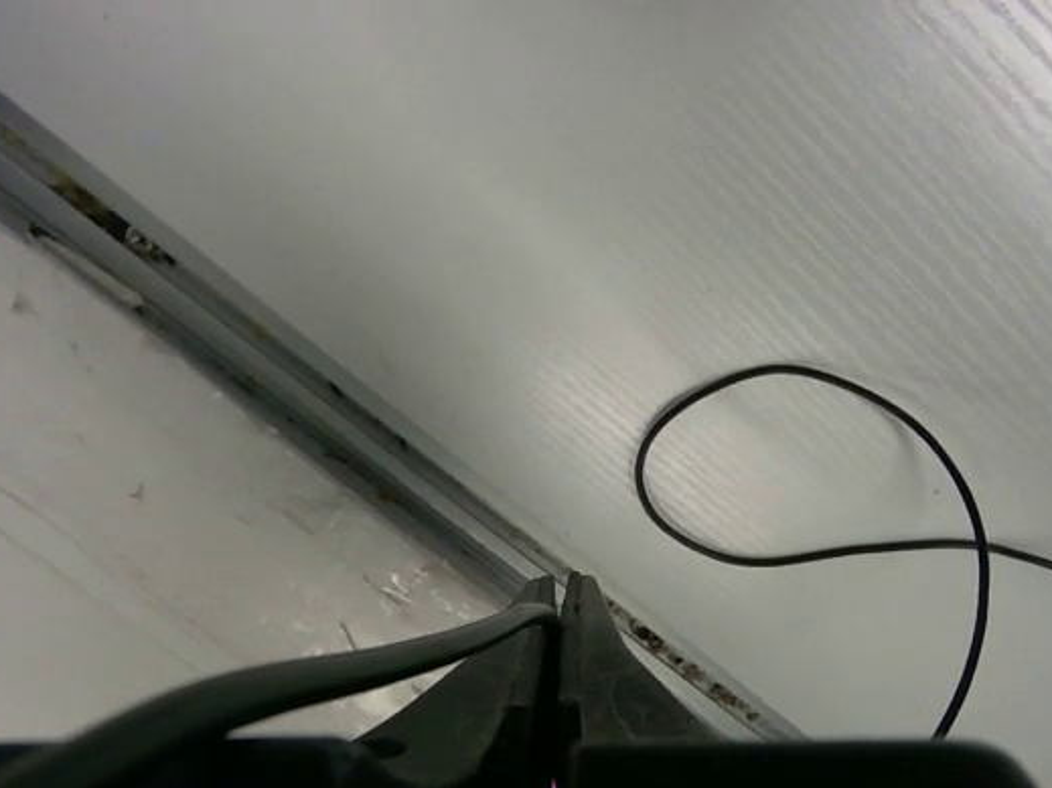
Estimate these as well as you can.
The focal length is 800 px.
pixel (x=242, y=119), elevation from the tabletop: 0.0 centimetres
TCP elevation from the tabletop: 10.7 centimetres
